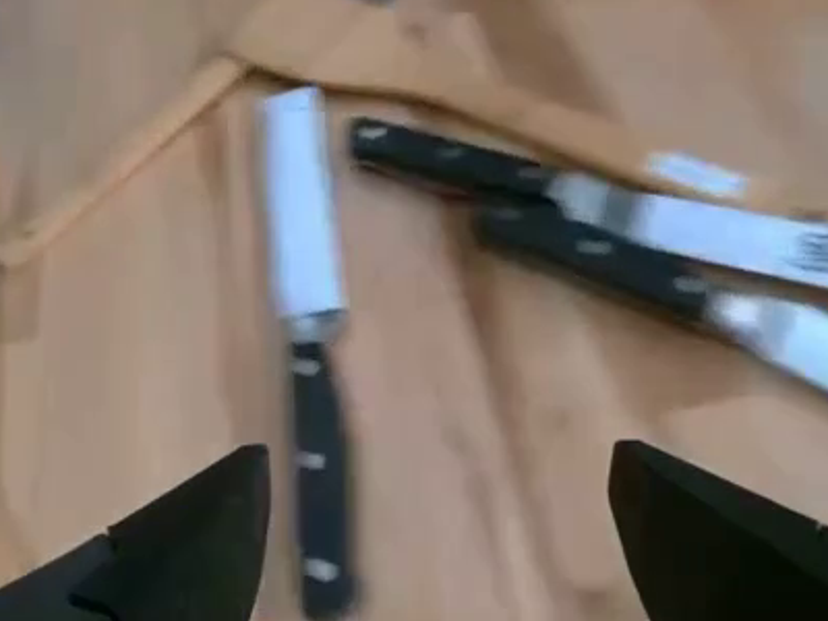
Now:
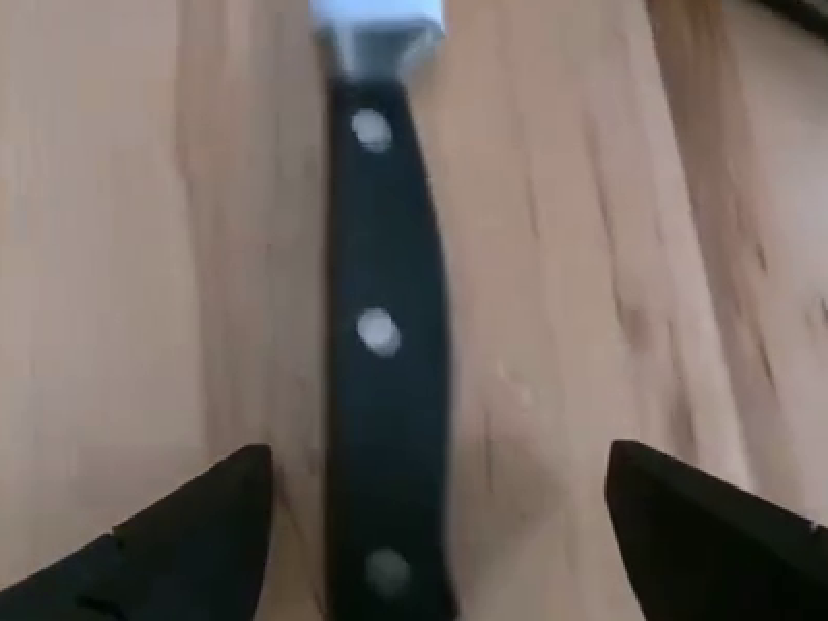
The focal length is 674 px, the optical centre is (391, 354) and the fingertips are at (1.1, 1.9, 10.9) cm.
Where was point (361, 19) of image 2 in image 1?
[301, 316]
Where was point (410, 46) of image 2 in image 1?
[327, 325]
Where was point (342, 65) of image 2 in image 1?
[294, 336]
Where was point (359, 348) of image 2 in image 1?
[307, 472]
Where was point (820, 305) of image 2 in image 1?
[561, 416]
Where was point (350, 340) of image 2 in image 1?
[304, 470]
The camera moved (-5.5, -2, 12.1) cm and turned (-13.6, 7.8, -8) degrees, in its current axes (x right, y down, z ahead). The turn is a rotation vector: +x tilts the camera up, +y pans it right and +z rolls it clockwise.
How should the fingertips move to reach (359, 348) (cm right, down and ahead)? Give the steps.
In image 1: (307, 472)
Lens distortion: small
With the camera's turn undone = (307, 472) rotated by (13.6, -7.8, 8) degrees = (208, 293)
Disparity in x = 208 - 359 = -151 px
Pixels from centre = 208 - 391 = -183 px
Depth = (focal length * move right - pixels from centre * move ahead) / disparity = (674 * (-5.5) - (-183) * 12.1) / (-151) = (-3707 - (-2214.3)) / (-151) = -1492.7 / (-151) = 9.9 cm
Right of the camera = (x - centre x) * depth / focal length = (359 - 391) * 9.9 / 674 = -0.5 cm
Down from the camera = (y - centre y) * depth / focal length = (348 - 354) * 9.9 / 674 = -0.1 cm
Offset = (right, down, depth) - fingertips = (-0.5, -0.1, 9.9) - (1.1, 1.9, 10.9) = (-1.6, -2.0, -1.0) cm
Between the fingers? no
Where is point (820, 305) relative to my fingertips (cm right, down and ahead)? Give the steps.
In image 1: (561, 416)
Lens distortion: small
With the camera's turn undone = (561, 416) rotated by (13.6, -7.8, 8) degrees = (467, 272)
Disparity in x = 467 - 820 = -353 px
Pixels from centre = 467 - 391 = 76 px
Depth = (focal length * move right - pixels from centre * move ahead) / disparity = (674 * (-5.5) - 76 * 12.1) / (-353) = (-3707 - 919.6) / (-353) = -4626.6 / (-353) = 13.1 cm
Right of the camera = (x - centre x) * depth / focal length = (820 - 391) * 13.1 / 674 = 8.3 cm
Down from the camera = (y - centre y) * depth / focal length = (305 - 354) * 13.1 / 674 = -1.0 cm
Offset = (right, down, depth) - fingertips = (8.3, -1.0, 13.1) - (1.1, 1.9, 10.9) = (7.2, -2.9, 2.2) cm
Between the fingers? no
